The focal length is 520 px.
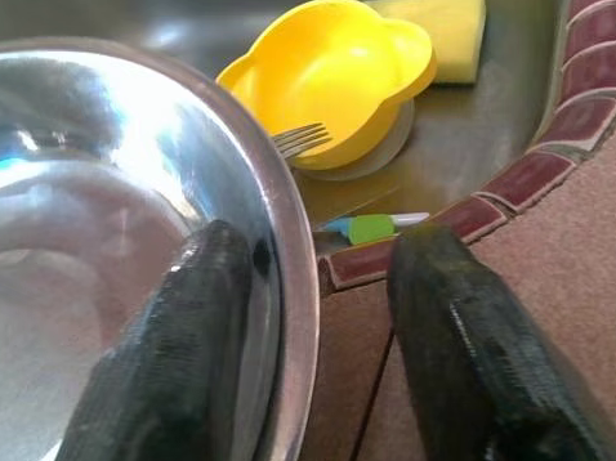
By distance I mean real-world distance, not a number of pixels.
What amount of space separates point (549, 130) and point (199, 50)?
404 millimetres

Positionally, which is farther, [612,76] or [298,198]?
[612,76]

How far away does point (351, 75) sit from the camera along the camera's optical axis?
0.332m

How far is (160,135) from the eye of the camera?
0.135 meters

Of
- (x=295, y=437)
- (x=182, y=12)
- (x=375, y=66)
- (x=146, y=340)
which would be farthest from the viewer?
(x=182, y=12)

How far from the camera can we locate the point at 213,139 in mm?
119

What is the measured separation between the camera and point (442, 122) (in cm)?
35.5

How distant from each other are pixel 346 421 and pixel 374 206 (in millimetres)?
248

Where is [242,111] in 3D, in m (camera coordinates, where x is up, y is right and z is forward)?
(0.027, -0.015, 0.117)

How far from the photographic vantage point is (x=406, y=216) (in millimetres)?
307

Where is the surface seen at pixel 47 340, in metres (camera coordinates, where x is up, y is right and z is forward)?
(-0.029, -0.068, 0.132)

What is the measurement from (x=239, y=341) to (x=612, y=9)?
143mm

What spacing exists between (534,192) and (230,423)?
84mm

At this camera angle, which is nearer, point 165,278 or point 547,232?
point 165,278

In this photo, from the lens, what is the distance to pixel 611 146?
0.119 m

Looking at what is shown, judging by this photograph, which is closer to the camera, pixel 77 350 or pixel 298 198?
pixel 298 198

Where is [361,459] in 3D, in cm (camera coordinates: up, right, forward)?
(-4.0, 0.9, 9.2)

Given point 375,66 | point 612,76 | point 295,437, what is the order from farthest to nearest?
1. point 375,66
2. point 612,76
3. point 295,437

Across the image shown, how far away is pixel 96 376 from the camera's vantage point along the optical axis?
0.205ft

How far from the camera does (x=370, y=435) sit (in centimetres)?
9.3

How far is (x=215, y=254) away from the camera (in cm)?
8.5

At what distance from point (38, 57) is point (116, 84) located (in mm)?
25

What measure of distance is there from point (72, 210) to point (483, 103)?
0.927ft
